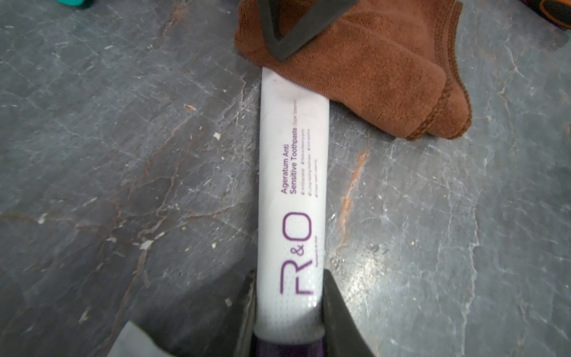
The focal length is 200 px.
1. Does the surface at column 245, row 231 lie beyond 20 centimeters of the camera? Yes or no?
no
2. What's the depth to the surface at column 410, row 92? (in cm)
about 11.3 centimeters
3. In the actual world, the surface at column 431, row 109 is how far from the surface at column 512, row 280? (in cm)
about 10.8 centimeters
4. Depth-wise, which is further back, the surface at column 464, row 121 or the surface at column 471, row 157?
the surface at column 471, row 157
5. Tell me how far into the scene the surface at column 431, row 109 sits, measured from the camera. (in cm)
about 11.4 centimeters
